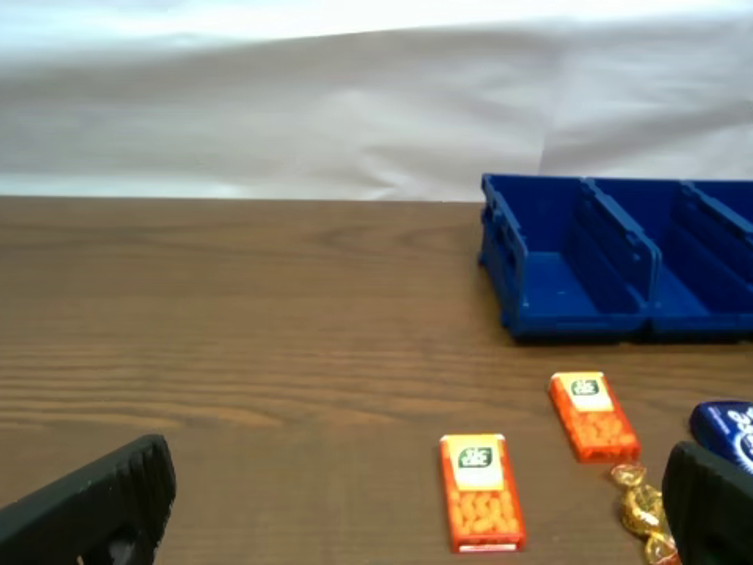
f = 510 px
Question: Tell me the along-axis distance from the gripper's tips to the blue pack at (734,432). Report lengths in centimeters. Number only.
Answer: 16.5

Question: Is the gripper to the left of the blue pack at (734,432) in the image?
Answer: Yes.

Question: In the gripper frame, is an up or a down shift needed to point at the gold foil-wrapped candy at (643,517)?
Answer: down

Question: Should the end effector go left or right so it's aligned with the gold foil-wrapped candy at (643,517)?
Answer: right

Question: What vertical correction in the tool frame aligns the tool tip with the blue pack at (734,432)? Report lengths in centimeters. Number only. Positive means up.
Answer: -13.4

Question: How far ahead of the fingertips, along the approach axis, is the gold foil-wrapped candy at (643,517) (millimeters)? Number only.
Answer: 119

